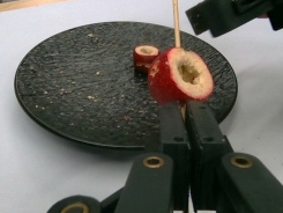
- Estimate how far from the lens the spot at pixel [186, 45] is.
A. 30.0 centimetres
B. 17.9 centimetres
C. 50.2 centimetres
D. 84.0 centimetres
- A
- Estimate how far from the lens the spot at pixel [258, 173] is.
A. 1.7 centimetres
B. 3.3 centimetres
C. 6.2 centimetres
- C
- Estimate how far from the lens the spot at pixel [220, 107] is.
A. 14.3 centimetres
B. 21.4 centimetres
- B
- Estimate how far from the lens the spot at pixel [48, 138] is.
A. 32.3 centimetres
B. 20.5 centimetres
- B
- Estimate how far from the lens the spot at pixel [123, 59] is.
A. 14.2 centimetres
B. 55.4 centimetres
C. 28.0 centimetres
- C
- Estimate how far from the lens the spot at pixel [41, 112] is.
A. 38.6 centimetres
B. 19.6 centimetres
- B
